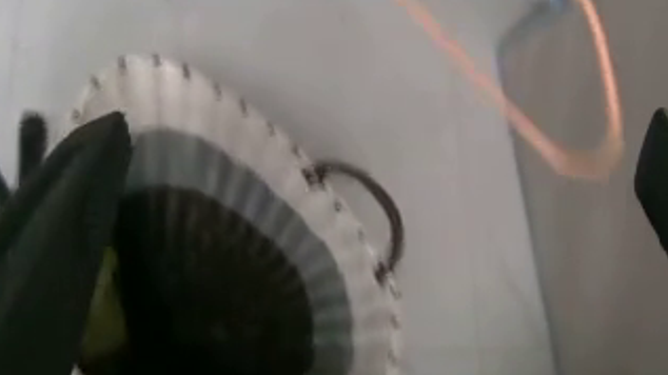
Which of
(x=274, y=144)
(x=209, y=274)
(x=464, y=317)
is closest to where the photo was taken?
(x=274, y=144)

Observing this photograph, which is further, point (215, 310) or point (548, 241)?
point (548, 241)

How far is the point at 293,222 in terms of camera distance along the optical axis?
0.889 metres

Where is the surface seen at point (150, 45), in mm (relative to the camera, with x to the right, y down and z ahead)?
(-321, -250, 1182)

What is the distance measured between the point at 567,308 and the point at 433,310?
244 mm

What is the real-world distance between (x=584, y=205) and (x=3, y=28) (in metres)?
1.036

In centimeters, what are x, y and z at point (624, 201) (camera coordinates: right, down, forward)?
(48.1, 2.2, 112.4)

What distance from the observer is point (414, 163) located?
4.186 feet

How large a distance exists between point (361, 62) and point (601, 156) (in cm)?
46.7

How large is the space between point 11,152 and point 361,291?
2.067 ft

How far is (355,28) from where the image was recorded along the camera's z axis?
1307 mm

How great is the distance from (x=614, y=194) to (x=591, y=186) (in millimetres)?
53

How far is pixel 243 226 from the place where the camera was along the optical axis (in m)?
1.005

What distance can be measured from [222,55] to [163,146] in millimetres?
387

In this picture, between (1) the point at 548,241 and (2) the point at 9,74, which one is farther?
(1) the point at 548,241

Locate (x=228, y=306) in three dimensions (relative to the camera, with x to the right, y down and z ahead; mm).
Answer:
(-165, 186, 1079)

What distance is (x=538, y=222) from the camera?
4.243ft

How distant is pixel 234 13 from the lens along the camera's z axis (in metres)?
1.240

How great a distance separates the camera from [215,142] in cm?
83.7

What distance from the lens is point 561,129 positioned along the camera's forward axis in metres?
1.249

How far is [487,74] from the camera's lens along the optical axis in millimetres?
1378

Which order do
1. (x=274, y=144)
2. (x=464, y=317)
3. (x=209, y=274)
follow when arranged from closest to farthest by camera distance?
(x=274, y=144), (x=209, y=274), (x=464, y=317)
